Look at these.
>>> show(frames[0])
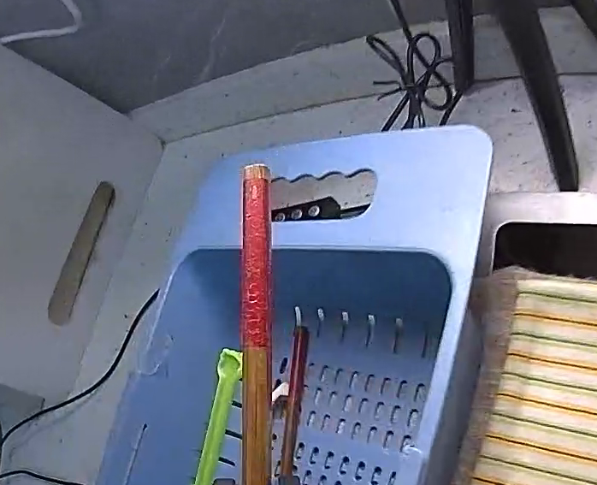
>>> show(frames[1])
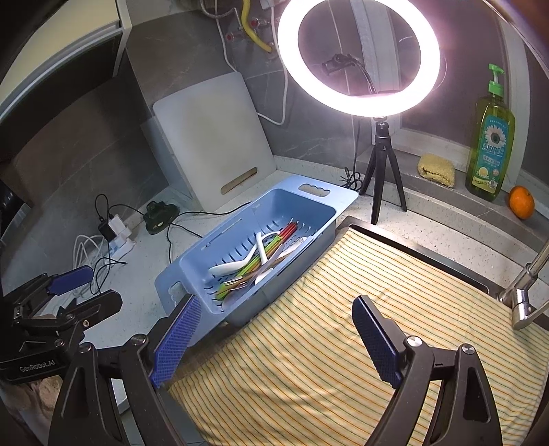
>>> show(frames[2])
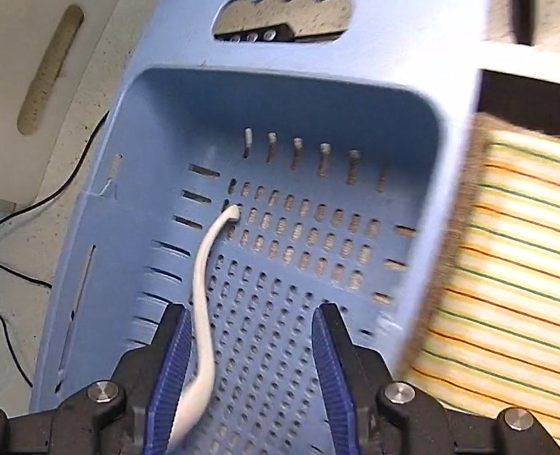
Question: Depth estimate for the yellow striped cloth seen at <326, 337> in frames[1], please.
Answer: Roughly 257 mm.

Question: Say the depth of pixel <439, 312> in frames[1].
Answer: Depth: 226 mm.

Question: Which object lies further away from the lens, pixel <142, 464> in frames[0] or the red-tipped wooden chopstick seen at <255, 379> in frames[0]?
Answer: Pixel <142, 464> in frames[0] is more distant.

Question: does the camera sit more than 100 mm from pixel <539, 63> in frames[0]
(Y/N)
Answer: Y

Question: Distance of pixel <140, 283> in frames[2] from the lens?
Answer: It's roughly 249 mm from the lens.

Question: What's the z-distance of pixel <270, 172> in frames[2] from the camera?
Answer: It's roughly 239 mm from the lens.

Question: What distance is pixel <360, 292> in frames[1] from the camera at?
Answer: Somewhere near 290 mm.

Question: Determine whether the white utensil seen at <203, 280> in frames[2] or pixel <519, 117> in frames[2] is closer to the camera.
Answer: Pixel <519, 117> in frames[2] is closer to the camera.

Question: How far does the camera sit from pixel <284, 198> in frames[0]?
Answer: It's 278 mm away.

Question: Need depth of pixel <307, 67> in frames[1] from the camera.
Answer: I'd say 263 mm.

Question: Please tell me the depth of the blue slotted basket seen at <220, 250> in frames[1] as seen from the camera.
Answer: The blue slotted basket seen at <220, 250> in frames[1] sits about 421 mm away.

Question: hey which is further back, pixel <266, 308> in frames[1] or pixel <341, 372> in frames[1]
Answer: Pixel <266, 308> in frames[1] is deeper.

